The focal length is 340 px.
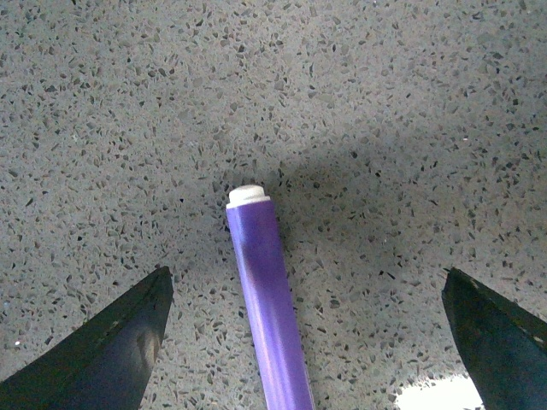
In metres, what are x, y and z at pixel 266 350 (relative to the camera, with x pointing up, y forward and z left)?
(-0.046, 0.112, 0.002)

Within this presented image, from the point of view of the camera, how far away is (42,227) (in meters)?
0.126

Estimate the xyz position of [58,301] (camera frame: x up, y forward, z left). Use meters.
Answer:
(-0.034, 0.125, 0.080)

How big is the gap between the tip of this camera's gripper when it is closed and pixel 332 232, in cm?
2.5

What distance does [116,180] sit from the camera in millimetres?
124

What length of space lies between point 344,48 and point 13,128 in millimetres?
126

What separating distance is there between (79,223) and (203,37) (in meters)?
0.082

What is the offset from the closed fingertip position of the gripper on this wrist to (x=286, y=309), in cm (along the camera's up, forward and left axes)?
(-1.2, 1.1, 0.4)

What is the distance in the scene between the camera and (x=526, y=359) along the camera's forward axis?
70 mm

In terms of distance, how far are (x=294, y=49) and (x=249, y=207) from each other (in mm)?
60

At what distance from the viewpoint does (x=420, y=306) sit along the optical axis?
118 millimetres

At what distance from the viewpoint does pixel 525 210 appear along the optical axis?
11.6 cm

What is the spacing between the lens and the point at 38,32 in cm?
12.7

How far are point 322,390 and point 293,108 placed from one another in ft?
0.328

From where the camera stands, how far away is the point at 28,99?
0.127 meters

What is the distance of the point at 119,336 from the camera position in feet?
0.231

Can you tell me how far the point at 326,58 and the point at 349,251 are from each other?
0.069 m

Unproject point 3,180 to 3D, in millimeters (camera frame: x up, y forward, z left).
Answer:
(11, 127, 101)

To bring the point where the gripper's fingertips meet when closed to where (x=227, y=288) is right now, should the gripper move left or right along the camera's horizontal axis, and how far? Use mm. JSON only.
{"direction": "left", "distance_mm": 25}

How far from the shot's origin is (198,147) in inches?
4.82

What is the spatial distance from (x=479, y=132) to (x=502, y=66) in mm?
24

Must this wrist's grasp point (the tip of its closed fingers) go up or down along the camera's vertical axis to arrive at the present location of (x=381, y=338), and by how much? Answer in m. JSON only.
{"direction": "down", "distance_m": 0.023}
